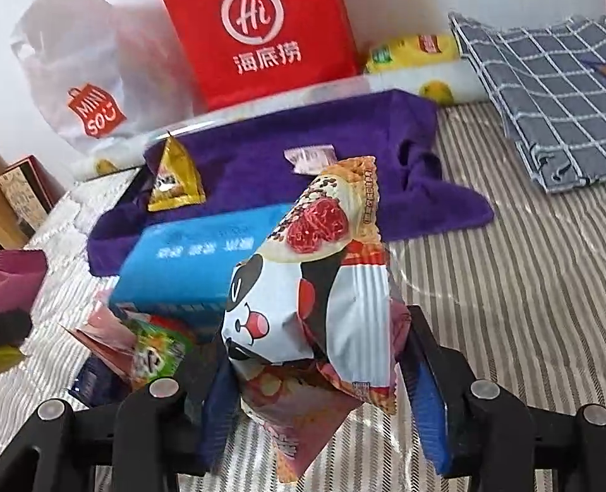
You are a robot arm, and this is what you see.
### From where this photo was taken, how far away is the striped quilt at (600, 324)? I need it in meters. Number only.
0.194

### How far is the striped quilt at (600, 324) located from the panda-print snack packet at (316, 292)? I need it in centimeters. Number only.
21.9

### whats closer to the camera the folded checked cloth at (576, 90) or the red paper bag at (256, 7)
folded checked cloth

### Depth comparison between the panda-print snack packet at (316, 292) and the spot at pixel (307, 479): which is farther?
spot at pixel (307, 479)

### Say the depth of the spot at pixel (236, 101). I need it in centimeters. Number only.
52.9

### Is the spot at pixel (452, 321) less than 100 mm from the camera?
no

